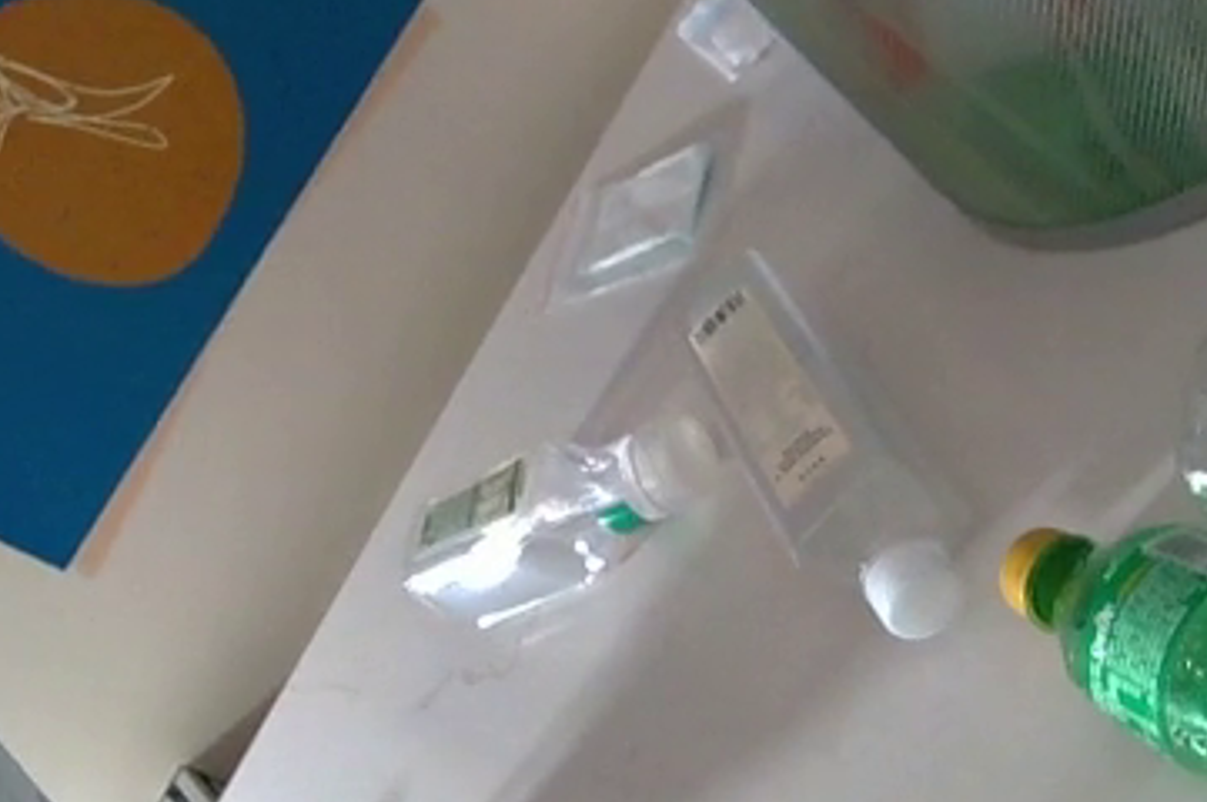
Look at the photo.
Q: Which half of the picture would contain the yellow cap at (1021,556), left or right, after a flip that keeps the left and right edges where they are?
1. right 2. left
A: 1
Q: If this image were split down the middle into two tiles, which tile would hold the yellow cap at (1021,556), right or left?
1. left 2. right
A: 2
